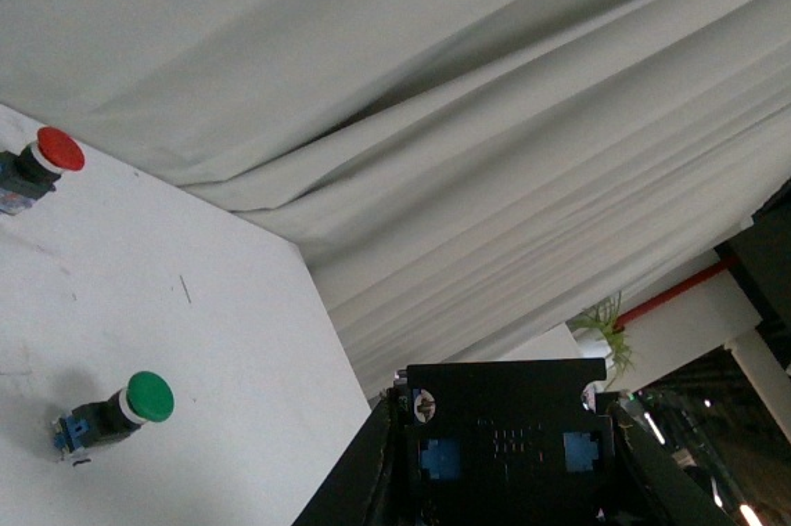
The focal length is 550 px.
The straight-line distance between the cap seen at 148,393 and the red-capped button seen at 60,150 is 8 inches.
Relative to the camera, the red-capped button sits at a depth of 17 inches.
